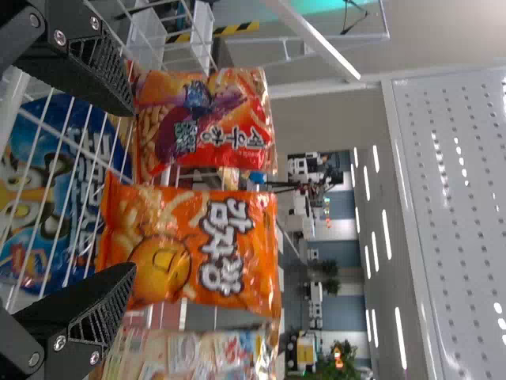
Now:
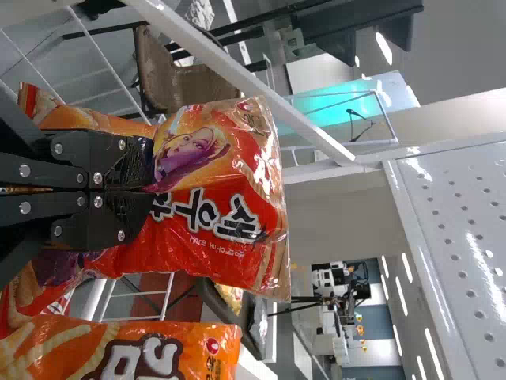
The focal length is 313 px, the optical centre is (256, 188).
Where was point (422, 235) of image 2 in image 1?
[401, 139]
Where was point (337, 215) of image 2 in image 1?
[321, 109]
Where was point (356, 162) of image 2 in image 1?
[361, 81]
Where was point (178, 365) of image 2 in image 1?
[248, 213]
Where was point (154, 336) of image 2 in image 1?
[231, 198]
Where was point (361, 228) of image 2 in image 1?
[342, 122]
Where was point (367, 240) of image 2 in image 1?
[345, 133]
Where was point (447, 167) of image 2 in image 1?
[427, 89]
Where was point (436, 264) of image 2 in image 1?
[406, 157]
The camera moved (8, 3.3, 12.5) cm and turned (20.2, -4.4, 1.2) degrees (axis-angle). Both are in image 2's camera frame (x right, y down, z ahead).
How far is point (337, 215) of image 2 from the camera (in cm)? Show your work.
Same point in image 1: (321, 109)
Lens distortion: small
Without the rotation = (321, 109) rotated by (-20.2, 4.4, -1.2) degrees = (344, 219)
Shift in x = 344 - 337 = 7 px, too small to triangulate
Depth ≈ 193.2 cm
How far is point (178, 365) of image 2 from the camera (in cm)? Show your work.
Same point in image 1: (248, 213)
Lens distortion: small
Without the rotation = (248, 213) rotated by (-20.2, 4.4, -1.2) degrees = (275, 332)
Shift in x = 275 - 178 = 97 px
Pixels from centre = 275 - 256 = 19 px
Depth = (focal length * move right - pixels from centre * move ahead) / shift = (313 * 8 - 19 * 12.5) / 97 = (2504 - 237.5) / 97 = 2266.5 / 97 = 23.4 cm
